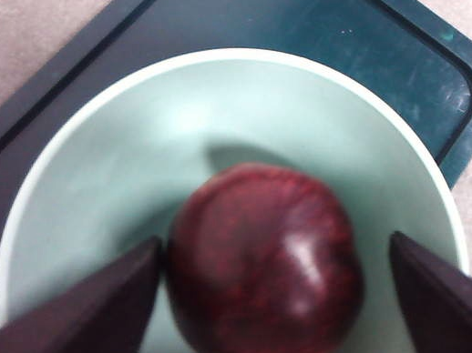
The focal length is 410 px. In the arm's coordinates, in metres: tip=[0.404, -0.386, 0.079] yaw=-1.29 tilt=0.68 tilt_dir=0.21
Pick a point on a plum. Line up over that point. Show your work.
Plum: at (265, 264)
Going straight down, the gripper lands at: (280, 245)
Error right in the image ~ -0.005 m
Error up in the image ~ -0.006 m
Image right, in the arm's axes = (cos(yaw), sin(yaw)) = (cos(-1.29), sin(-1.29)) = (0.277, -0.961)
Image up, in the arm's axes = (-sin(yaw), cos(yaw)) = (0.961, 0.277)
Move = error right * image right + error up * image up = -0.005 * (0.277, -0.961) + (-0.006) * (0.961, 0.277) = (-0.007, 0.003) m
Target = tip + move = (0.404, -0.386) + (-0.007, 0.003) = (0.397, -0.383) m
Length of the move = sqrt((-0.007)**2 + 0.003**2) = 0.008 m
Lined up before the move (within 0.02 m)? 0.008 < 0.02, so yes
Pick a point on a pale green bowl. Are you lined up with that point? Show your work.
Pale green bowl: at (251, 108)
Going straight down, the gripper lands at: (280, 245)
Error right in the image ~ -0.009 m
Error up in the image ~ 0.047 m
Image right, in the arm's axes = (cos(yaw), sin(yaw)) = (cos(-1.29), sin(-1.29)) = (0.277, -0.961)
Image up, in the arm's axes = (-sin(yaw), cos(yaw)) = (0.961, 0.277)
Move = error right * image right + error up * image up = -0.009 * (0.277, -0.961) + 0.047 * (0.961, 0.277) = (0.043, 0.022) m
Target = tip + move = (0.404, -0.386) + (0.043, 0.022) = (0.447, -0.364) m
Length of the move = sqrt(0.043**2 + 0.022**2) = 0.048 m
Lined up (within 0.02 m)? 0.048 >= 0.02, so no
